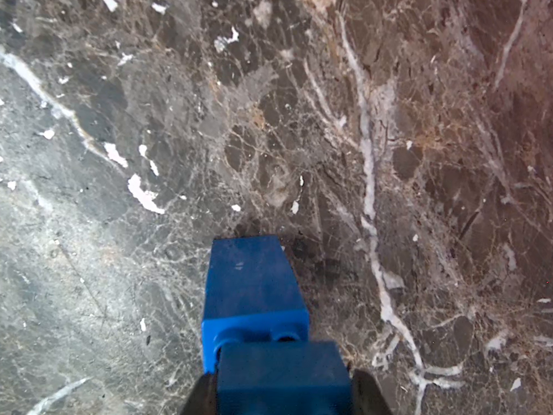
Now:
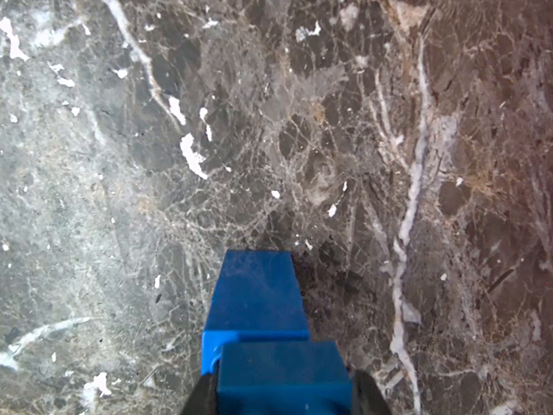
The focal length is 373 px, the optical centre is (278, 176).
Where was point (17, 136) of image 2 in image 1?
out of view
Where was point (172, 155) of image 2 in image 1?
[123, 200]
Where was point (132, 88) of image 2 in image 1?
[63, 146]
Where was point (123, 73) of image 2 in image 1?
[50, 134]
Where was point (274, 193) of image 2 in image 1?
[235, 207]
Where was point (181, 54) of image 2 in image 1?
[104, 98]
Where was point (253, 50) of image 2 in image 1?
[176, 73]
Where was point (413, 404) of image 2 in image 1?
[415, 360]
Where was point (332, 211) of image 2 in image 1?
[296, 208]
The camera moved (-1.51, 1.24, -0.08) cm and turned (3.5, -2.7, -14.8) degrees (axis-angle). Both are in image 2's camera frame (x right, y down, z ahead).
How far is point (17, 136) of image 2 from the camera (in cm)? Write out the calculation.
In image 1: out of view, so can't triangulate
Depth by eye ~ 17.3 cm
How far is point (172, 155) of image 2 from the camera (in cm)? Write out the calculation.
In image 1: (123, 200)
Lens distortion: small
Without the rotation = (123, 200) rotated by (-3.5, 2.7, 14.8) degrees = (139, 184)
Disparity in x = 139 - 172 = -33 px
Pixels from centre = 139 - 278 = -139 px
Depth = (focal length * move right - pixels from centre * move ahead) / disparity = (373 * (-1.51) - (-139) * (-0.08)) / (-33) = (-563.23 - 11.12) / (-33) = -574.35 / (-33) = 17.4 cm
